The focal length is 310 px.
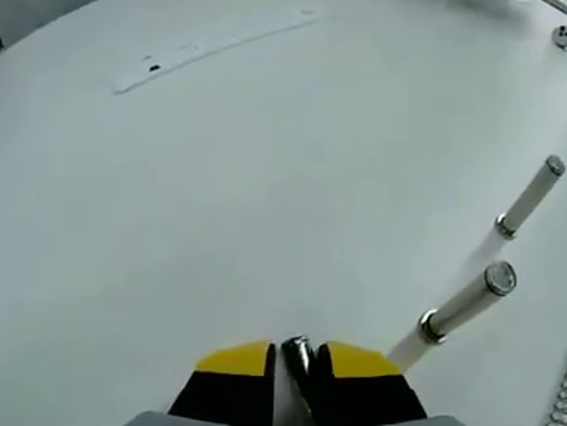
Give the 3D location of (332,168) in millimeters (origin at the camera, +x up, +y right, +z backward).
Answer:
(27, 29, -185)

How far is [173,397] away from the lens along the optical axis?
0.112 meters

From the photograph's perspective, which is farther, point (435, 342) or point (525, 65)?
point (525, 65)

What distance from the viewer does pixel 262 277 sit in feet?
0.479

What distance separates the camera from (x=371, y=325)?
0.130 m

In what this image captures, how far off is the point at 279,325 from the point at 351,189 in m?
0.087

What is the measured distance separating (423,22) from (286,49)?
23.4cm

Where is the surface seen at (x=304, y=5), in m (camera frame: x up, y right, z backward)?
(0.299, 0.026, -0.377)

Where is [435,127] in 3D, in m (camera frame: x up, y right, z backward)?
(0.064, 0.114, -0.209)

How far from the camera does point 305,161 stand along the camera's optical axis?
189mm

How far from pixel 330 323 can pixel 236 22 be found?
1.183ft

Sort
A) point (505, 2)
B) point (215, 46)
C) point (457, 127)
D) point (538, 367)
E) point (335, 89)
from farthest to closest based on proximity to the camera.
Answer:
point (505, 2) > point (215, 46) > point (335, 89) > point (457, 127) > point (538, 367)

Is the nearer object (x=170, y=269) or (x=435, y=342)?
(x=435, y=342)

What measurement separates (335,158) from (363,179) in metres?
0.023

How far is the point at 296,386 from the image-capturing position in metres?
0.116

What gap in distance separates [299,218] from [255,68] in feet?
0.549

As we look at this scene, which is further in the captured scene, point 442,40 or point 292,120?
point 442,40

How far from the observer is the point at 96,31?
0.381m

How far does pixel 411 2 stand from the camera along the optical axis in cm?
41.8

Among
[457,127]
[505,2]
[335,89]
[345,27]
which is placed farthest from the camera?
[505,2]

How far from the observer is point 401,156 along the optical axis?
0.190 meters

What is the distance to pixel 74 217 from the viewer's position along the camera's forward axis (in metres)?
0.169
